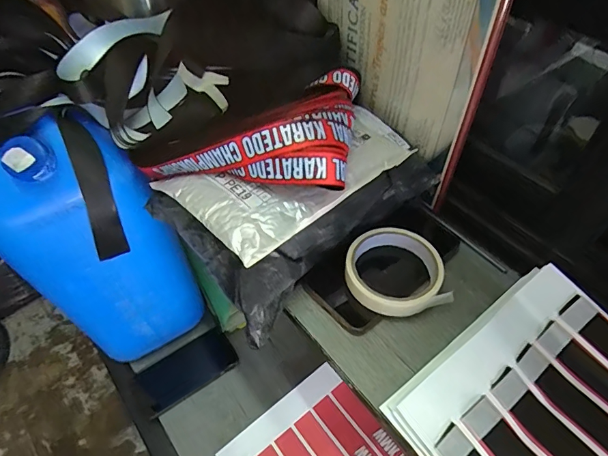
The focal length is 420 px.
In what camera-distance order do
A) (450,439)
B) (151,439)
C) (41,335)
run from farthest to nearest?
(41,335)
(151,439)
(450,439)

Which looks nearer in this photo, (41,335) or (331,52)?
(331,52)

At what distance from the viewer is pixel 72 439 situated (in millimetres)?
1358

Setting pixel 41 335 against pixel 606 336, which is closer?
pixel 606 336

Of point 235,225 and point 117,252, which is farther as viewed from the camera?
point 117,252

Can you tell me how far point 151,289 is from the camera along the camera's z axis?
561 millimetres

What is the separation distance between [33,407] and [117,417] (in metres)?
0.31

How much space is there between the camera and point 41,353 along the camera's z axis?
1556 millimetres

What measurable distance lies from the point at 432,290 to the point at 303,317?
12.2 cm

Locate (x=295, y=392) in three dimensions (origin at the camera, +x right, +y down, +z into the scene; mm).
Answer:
(-13, 247, 627)

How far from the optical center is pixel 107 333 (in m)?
0.58

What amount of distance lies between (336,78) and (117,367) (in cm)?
54.6

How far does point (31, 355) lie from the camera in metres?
1.54

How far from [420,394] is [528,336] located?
0.381 ft

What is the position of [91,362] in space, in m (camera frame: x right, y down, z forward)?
(-0.775, 0.488, 1.524)

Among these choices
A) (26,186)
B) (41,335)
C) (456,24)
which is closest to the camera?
(456,24)

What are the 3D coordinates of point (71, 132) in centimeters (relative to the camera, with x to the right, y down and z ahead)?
(-22.7, -9.4, 40.9)

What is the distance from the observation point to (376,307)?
388 millimetres

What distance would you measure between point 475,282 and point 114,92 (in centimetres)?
43.0

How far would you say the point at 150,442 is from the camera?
61.9 cm

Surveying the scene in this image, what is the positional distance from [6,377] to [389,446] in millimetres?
1511

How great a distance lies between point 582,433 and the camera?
32.5cm

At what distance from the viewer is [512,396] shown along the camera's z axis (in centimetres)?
33.0
